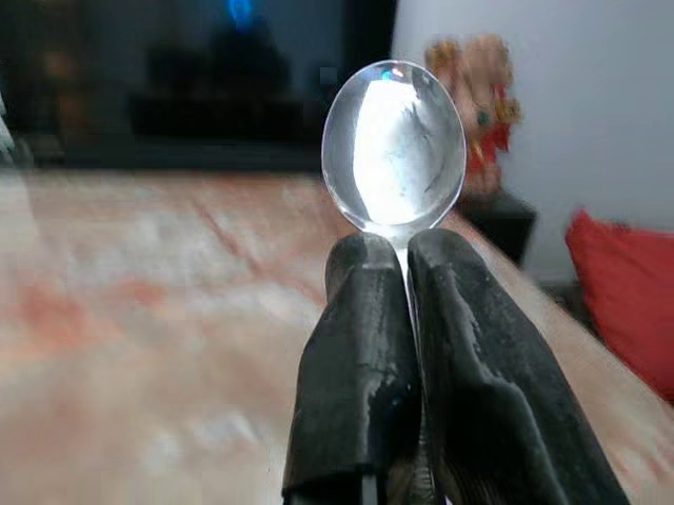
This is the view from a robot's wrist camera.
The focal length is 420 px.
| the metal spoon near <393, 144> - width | 4.3 centimetres |
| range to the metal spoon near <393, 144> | 11.8 centimetres |
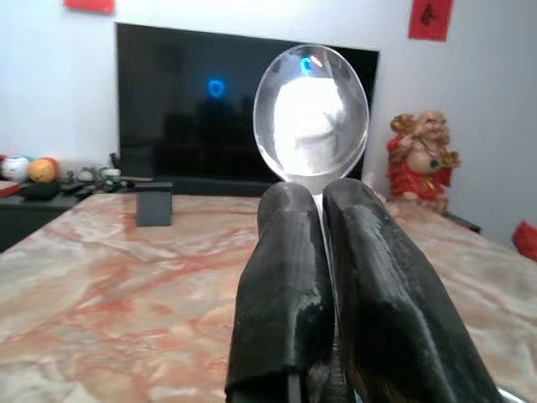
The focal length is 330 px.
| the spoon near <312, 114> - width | 4.7 centimetres |
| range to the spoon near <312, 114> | 11.8 centimetres |
